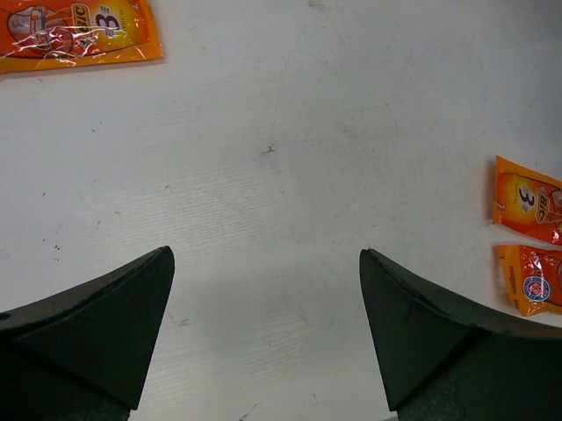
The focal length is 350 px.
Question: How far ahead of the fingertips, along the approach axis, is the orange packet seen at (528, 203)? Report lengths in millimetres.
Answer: 159mm along the approach axis.

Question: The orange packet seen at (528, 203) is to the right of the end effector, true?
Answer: yes

